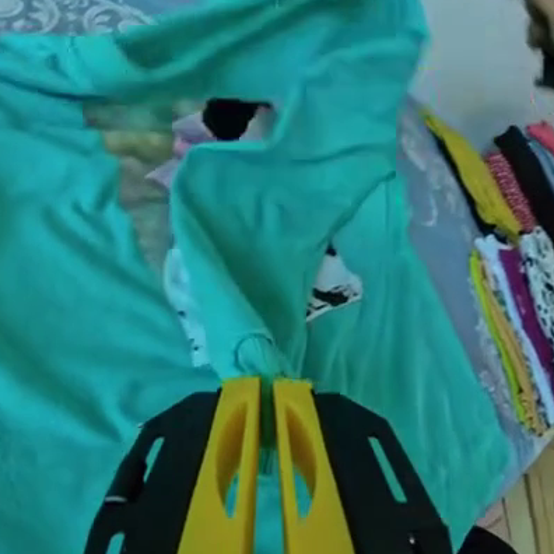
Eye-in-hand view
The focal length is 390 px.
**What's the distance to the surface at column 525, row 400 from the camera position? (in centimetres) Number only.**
65.4

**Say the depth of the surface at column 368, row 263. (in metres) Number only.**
0.534

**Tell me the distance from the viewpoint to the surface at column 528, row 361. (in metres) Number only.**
0.679

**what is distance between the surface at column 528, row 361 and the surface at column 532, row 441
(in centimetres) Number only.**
16.8

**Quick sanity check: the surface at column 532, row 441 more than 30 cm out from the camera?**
yes

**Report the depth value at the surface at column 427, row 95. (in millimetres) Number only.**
1280

